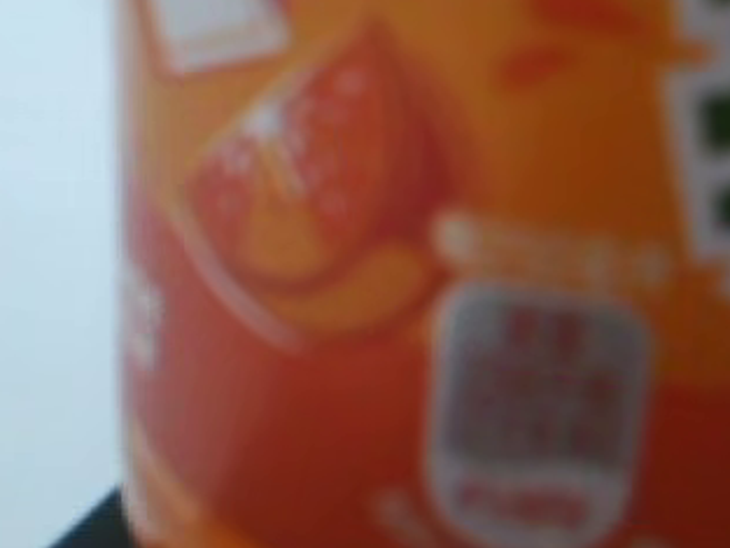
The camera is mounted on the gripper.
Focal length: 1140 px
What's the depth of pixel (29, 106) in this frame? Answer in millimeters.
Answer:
372
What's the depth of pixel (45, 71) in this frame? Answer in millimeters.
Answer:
391
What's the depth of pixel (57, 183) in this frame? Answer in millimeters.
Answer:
343
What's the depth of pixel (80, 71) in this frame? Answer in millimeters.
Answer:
394
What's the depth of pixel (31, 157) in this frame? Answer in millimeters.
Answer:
351
